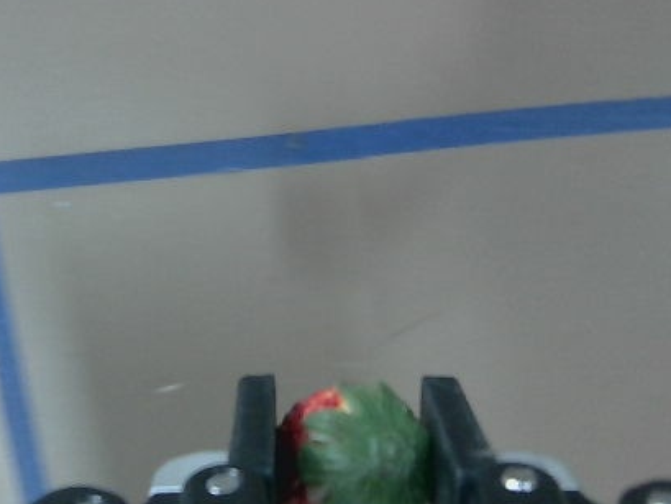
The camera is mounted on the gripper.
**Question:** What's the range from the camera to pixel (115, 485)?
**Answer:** I'd say 252 mm.

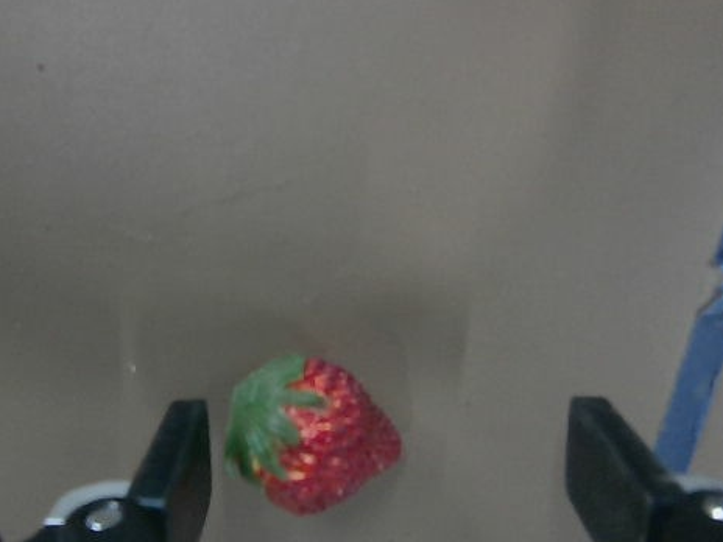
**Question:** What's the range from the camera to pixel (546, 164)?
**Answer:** I'd say 151 mm.

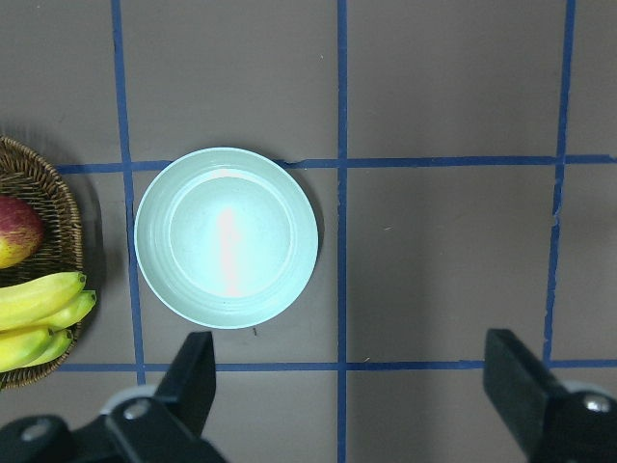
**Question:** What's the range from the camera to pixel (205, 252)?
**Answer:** I'd say 503 mm.

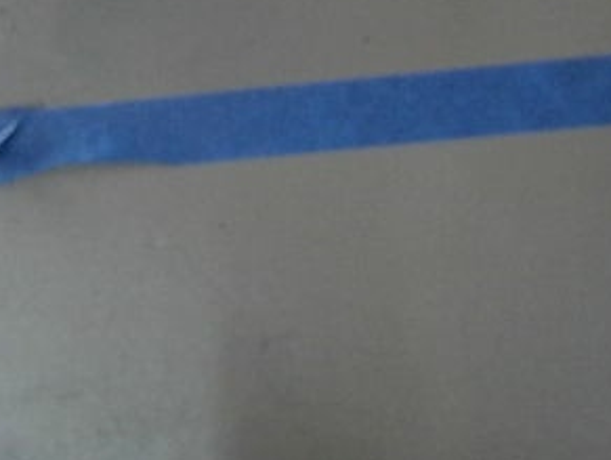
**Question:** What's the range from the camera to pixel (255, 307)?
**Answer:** I'd say 147 mm.

